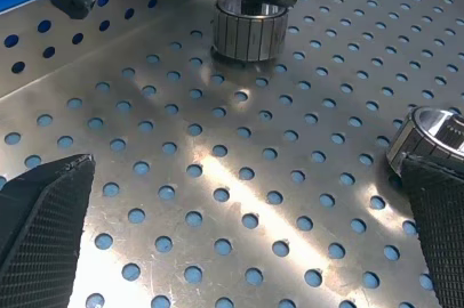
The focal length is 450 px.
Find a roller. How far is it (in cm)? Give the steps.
Pixel: (248, 29)
Edge pixels: (213, 26), (285, 37)
Size in pixels = √((285 - 213)² + (37 - 26)²) = 73 px
Real size ≈ 3.8 cm
Distance = focal length × real size / size in pixels = 450 × 3.8 / 73 = 23.4 cm
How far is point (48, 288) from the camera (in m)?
0.075
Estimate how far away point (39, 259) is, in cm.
7.1
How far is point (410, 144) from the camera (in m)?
0.190
